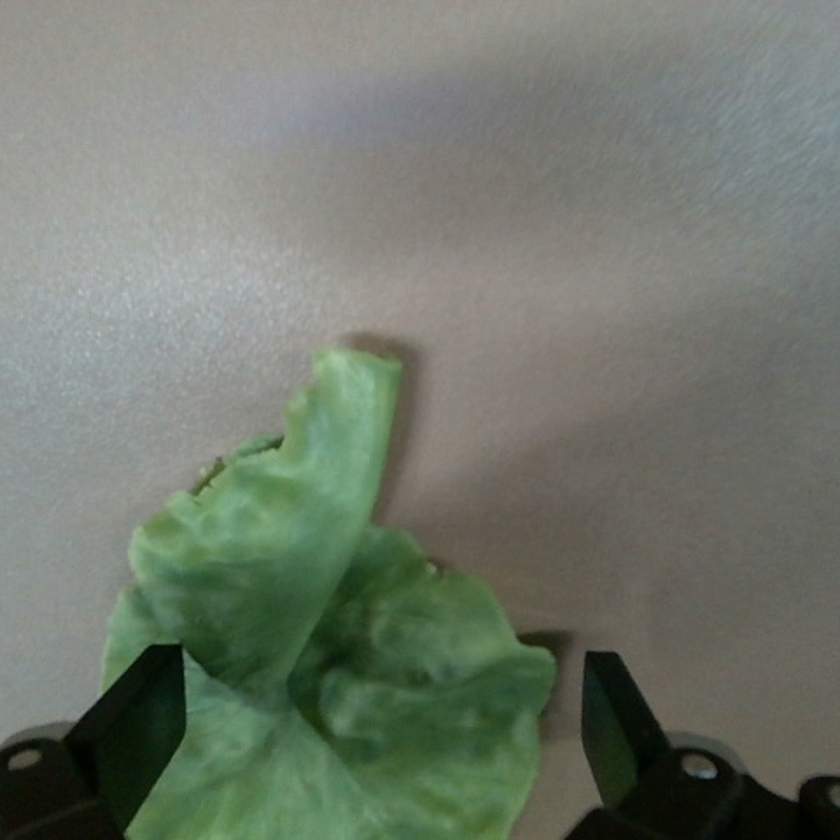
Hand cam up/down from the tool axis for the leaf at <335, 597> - up
